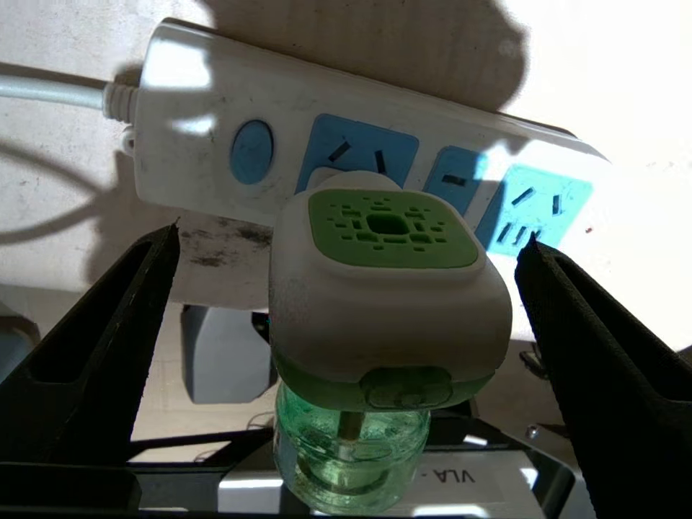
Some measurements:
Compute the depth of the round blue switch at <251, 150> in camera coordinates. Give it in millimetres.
about 147 mm
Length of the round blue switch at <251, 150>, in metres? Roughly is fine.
about 0.02 m
